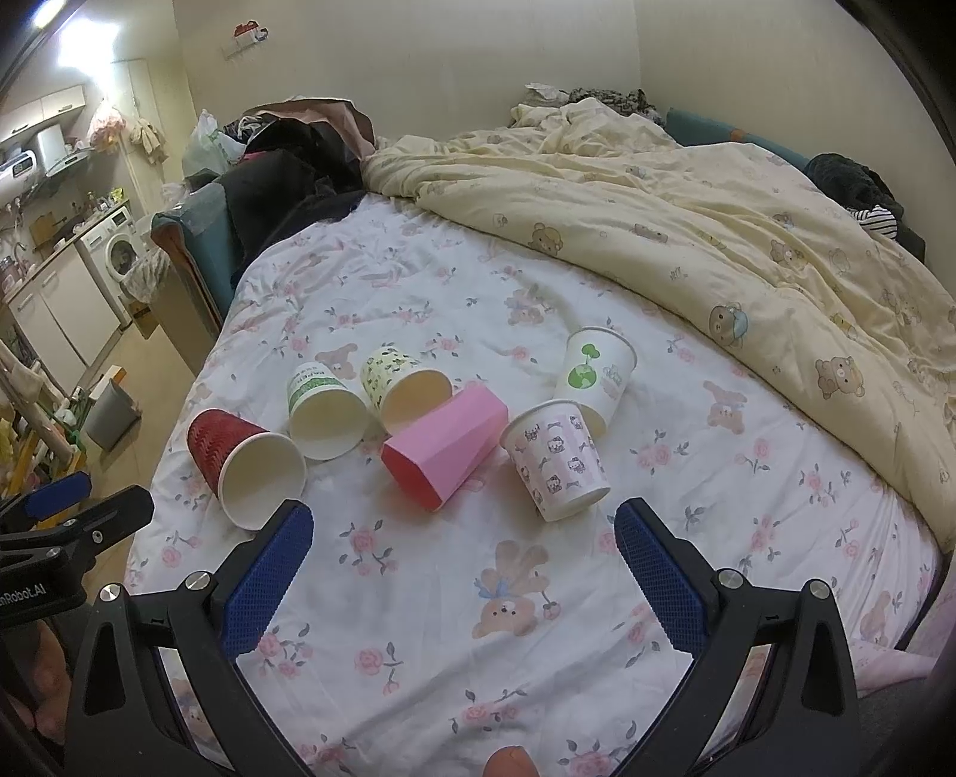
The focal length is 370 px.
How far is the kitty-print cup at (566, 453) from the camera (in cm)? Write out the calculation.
Real size ≈ 5.7 cm
Edges: (522, 479), (591, 439)
Size in pixels = √((591 - 522)² + (479 - 439)²) = 80 px
Depth = focal length · real size / size in pixels = 370 · 5.7 / 80 = 26.4 cm
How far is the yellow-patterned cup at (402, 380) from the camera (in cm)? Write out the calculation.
Real size ≈ 5.6 cm
Edges: (372, 401), (426, 365)
Size in pixels = √((426 - 372)² + (401 - 365)²) = 65 px
Depth = focal length · real size / size in pixels = 370 · 5.6 / 65 = 31.9 cm
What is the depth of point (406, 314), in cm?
47.1
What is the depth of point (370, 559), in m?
0.261
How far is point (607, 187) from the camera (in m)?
0.541
